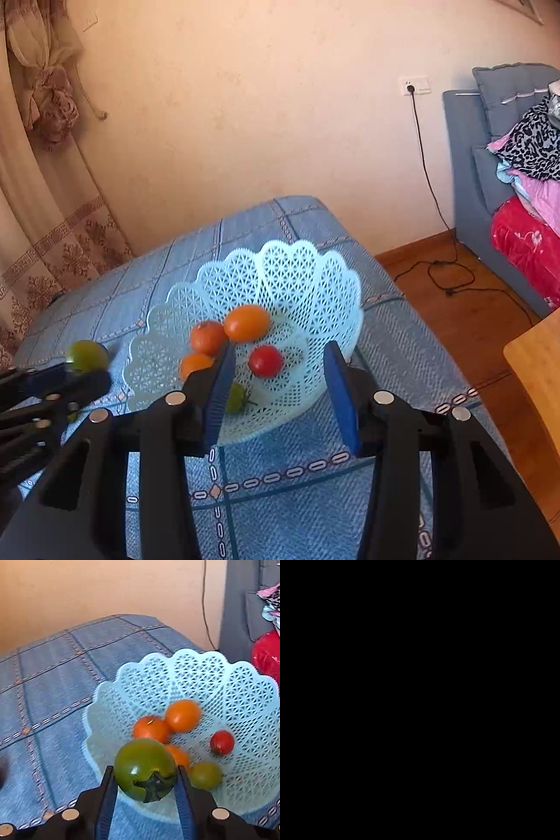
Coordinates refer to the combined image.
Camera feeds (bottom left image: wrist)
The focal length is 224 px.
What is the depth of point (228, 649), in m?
1.53
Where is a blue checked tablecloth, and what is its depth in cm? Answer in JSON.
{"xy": [2, 700], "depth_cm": 31.9}
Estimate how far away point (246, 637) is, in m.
1.32
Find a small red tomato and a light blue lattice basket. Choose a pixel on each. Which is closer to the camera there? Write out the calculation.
Small red tomato: pixel (222, 742), depth ≈ 22.0 cm
Light blue lattice basket: pixel (238, 689), depth ≈ 26.5 cm
Comparison: 22.0 < 26.5
Answer: small red tomato
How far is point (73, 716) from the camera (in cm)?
28.6
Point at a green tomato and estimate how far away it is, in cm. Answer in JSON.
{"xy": [144, 767], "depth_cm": 10.4}
